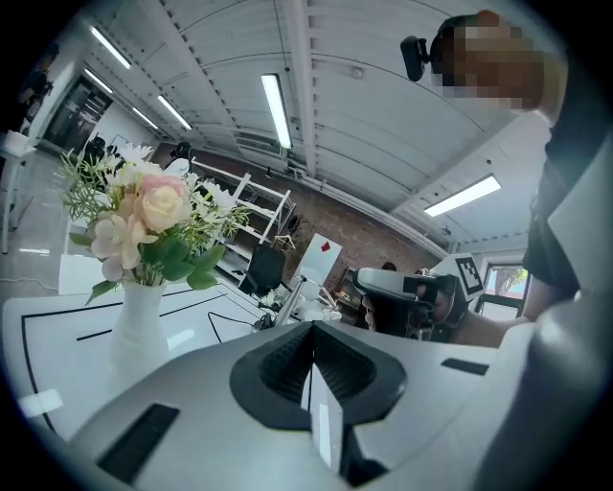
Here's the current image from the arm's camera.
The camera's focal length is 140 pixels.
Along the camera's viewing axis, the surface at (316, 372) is 37.5 centimetres out.
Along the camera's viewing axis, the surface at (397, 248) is 297.1 centimetres out.
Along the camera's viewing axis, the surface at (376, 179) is 234.0 centimetres out.
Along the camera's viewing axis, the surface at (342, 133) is 177.0 centimetres out.
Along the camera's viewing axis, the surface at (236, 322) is 43.0 centimetres out.
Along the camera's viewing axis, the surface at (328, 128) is 180.1 centimetres out.
